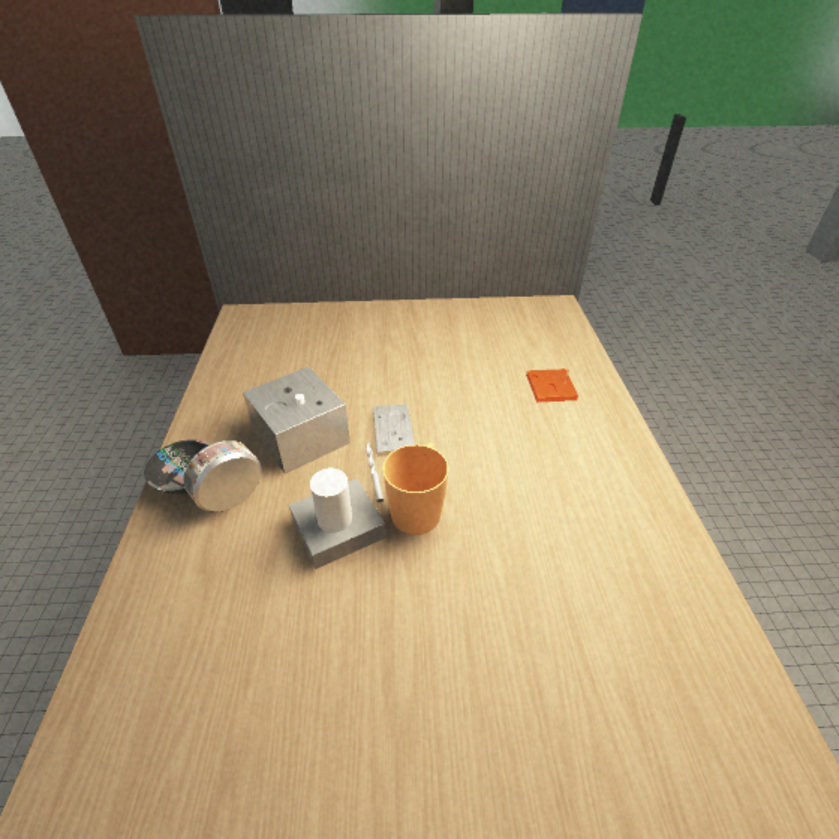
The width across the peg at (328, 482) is 40 millimeters.
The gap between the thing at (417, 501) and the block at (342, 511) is 13 millimeters.
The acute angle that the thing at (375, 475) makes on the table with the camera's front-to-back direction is 13°.
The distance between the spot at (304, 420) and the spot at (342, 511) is 148 millimeters.
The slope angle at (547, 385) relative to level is 2°.
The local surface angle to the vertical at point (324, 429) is 0°.
